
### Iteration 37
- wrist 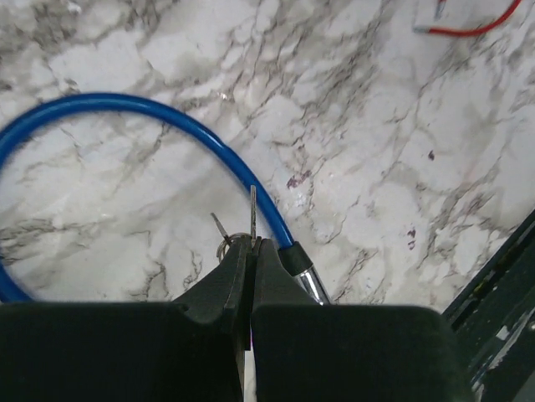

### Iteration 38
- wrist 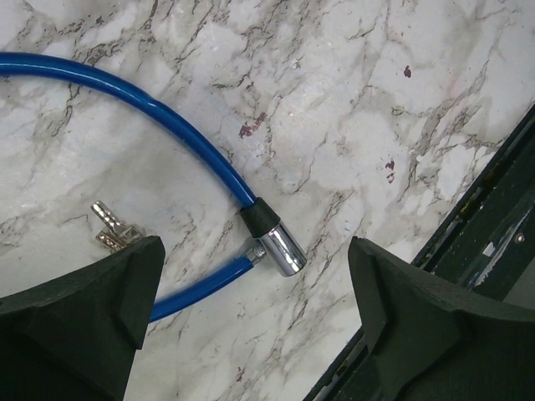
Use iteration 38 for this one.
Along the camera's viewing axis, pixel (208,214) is 23.7 centimetres out.
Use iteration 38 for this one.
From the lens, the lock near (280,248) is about 23.4 centimetres away.
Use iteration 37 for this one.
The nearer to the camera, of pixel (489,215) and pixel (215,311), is pixel (215,311).
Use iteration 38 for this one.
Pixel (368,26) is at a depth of 25.4 centimetres.
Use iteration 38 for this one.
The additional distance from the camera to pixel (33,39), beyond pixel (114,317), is 7.6 centimetres.
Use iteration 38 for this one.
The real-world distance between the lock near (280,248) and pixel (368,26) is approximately 18.5 centimetres.
